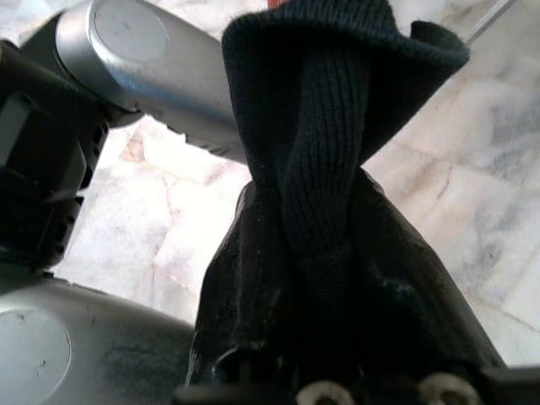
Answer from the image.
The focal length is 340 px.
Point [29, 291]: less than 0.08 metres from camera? No.
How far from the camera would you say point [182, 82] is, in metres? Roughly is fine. The camera is 0.24 metres from point [182, 82].
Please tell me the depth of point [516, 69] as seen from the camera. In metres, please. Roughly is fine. Looks like 0.82 metres.
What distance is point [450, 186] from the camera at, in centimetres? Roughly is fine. Looks like 76 centimetres.
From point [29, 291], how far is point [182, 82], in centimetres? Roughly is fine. Best guess: 16 centimetres.
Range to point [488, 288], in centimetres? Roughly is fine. Roughly 67 centimetres.
